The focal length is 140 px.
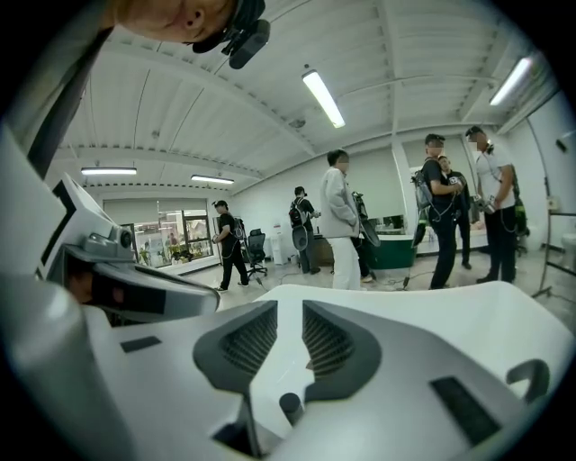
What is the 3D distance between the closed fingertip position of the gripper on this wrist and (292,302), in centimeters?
72.6

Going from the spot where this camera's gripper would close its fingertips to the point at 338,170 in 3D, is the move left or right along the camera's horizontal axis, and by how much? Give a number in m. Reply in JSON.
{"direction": "right", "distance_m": 0.454}

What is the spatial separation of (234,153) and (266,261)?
3.135m

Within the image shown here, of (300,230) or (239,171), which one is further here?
(239,171)

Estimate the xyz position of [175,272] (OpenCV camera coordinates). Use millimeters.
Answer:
(-3403, 1211, 3266)

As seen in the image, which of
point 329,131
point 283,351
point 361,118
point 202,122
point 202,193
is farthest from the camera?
point 202,193

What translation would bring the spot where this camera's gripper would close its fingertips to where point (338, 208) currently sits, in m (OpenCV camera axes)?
(0.421, -0.248, 0.990)

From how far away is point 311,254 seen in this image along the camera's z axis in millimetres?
2605

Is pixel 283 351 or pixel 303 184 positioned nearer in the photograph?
pixel 283 351

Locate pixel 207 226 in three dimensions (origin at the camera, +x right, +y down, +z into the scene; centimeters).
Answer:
(-298.7, -19.1, 452.7)

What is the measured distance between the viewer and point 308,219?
247.1 cm

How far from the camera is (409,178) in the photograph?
2248 mm

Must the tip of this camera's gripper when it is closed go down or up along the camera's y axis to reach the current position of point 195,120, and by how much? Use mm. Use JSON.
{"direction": "up", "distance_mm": 1769}

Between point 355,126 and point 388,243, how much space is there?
2.433m

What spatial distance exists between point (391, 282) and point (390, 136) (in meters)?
3.068

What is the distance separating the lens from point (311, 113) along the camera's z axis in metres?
1.830

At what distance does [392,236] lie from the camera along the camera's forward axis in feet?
7.474

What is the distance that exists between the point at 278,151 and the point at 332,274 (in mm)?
2994

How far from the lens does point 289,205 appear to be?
153.40 inches

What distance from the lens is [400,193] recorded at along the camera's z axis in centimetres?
249.0

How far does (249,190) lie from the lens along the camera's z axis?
4.629 metres

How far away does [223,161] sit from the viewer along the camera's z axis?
115.04 inches

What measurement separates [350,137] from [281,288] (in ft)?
10.968

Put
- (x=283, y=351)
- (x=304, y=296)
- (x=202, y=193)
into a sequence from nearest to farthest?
(x=283, y=351) → (x=304, y=296) → (x=202, y=193)

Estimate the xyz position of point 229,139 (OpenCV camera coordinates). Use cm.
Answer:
(-115.5, -177.3, 218.9)

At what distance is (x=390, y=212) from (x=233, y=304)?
3.604 m
